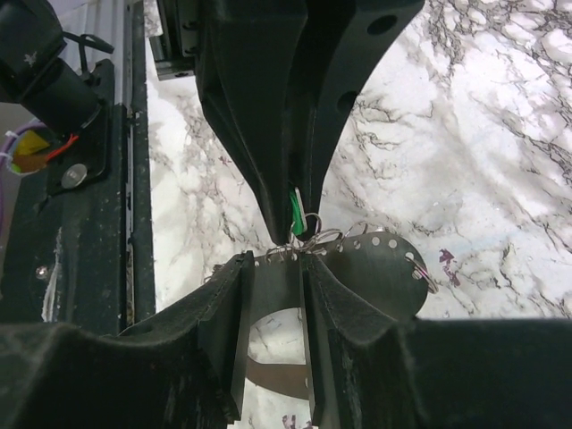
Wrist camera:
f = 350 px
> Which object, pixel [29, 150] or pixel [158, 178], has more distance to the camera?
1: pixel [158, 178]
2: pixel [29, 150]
2
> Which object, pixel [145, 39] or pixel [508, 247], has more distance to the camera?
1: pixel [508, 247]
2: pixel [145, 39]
2
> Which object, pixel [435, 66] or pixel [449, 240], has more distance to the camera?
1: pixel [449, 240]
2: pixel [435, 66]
2
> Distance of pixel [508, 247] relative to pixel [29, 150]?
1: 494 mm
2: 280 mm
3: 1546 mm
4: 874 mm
1
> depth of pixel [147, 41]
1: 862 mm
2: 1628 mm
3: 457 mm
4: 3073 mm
3
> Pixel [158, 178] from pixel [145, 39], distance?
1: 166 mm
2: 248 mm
2
